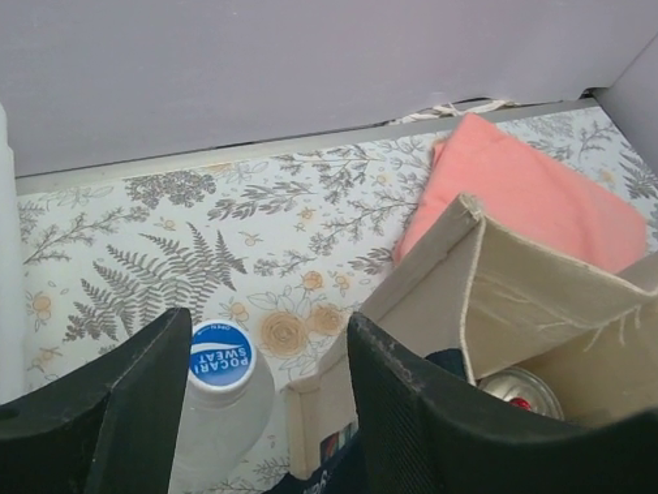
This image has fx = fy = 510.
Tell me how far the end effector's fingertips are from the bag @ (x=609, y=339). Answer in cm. roughly 20.5cm
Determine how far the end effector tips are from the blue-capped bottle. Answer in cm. roughly 5.1cm
